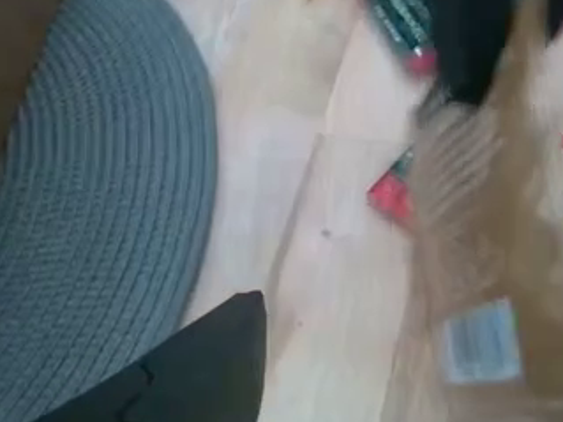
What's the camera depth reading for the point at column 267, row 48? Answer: 25.1 cm
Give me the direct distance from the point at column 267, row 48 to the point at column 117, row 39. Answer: 7.2 cm
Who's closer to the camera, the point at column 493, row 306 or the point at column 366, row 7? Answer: The point at column 493, row 306
